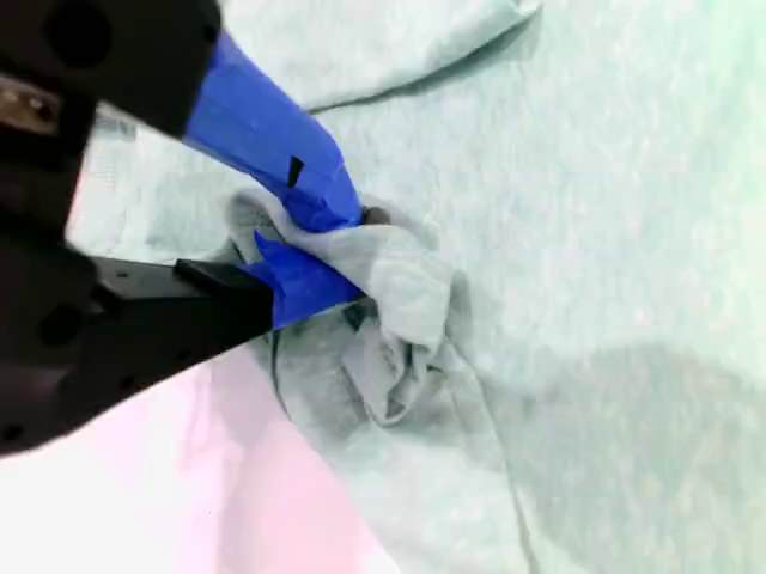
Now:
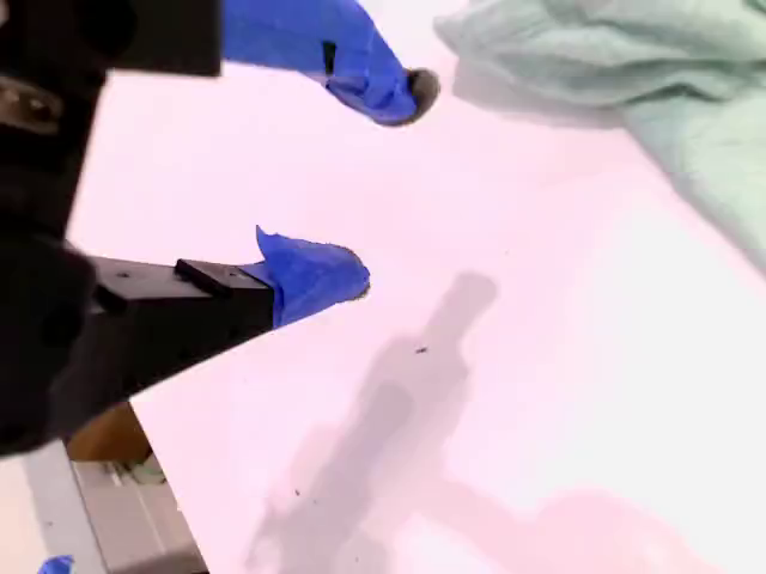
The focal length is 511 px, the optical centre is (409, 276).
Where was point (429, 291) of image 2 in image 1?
[230, 493]
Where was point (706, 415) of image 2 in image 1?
out of view
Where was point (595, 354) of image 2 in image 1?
[377, 553]
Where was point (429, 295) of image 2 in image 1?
[231, 498]
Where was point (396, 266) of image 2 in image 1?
[196, 466]
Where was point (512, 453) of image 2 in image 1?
out of view
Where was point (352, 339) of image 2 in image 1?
[182, 556]
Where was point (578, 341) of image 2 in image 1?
[360, 540]
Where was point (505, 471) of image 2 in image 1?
out of view
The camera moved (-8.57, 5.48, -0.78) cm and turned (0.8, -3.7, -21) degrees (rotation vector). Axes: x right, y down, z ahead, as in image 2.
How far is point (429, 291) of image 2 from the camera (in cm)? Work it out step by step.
In image 1: (230, 493)
Lens distortion: too large to triangulate
Depth ≈ 19.7 cm
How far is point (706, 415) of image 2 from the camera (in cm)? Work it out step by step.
In image 1: out of view, so can't triangulate
Depth ≈ 13.5 cm
